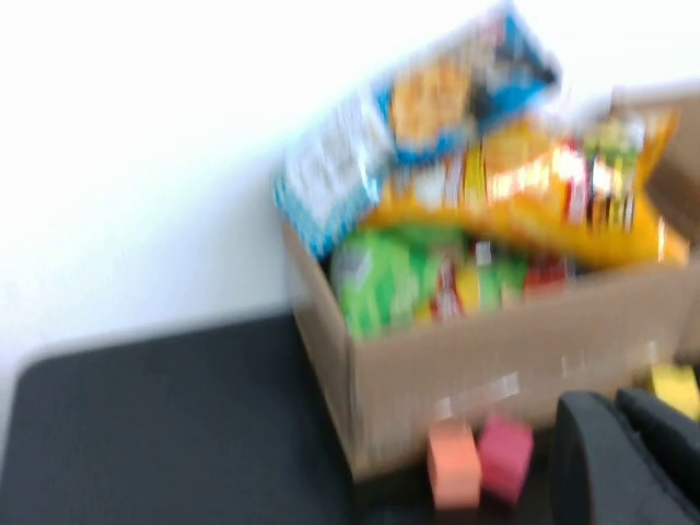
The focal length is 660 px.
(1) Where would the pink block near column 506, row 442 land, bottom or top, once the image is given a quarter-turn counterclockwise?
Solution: top
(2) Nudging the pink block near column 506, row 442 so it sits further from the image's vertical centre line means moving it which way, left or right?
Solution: right
